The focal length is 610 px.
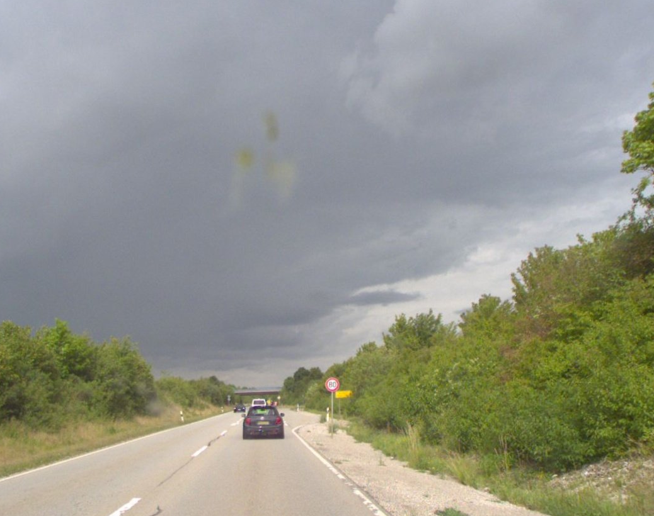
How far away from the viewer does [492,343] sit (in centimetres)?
2286

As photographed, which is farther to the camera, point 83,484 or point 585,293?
point 585,293

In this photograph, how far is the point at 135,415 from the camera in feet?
140

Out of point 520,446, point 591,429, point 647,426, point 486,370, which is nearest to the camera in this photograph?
point 647,426

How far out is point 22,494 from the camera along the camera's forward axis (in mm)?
9491

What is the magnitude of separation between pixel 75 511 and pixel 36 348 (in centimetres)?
2421

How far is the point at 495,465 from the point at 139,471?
25.9ft

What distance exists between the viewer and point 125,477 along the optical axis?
1193 cm

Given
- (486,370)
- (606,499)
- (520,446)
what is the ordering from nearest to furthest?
(606,499), (520,446), (486,370)

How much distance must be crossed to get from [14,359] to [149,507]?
2034 centimetres

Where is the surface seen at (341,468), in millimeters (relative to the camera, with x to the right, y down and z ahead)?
(319, 4771, 13594)

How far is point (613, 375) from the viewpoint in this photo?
11.4 m

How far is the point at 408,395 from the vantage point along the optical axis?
23.6m

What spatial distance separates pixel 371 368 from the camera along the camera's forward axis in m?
44.0

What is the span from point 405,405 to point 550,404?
10048mm

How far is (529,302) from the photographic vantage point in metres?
21.2

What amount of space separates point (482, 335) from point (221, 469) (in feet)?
43.2

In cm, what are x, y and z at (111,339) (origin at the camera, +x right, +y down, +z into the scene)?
(-1725, 627, 4682)

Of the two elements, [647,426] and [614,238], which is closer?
[647,426]

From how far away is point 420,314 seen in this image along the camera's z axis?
51.3 meters

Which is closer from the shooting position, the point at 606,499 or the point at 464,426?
the point at 606,499

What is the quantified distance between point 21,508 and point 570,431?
9.66 m

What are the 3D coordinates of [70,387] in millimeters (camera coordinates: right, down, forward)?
(-16294, 7858, 36360)
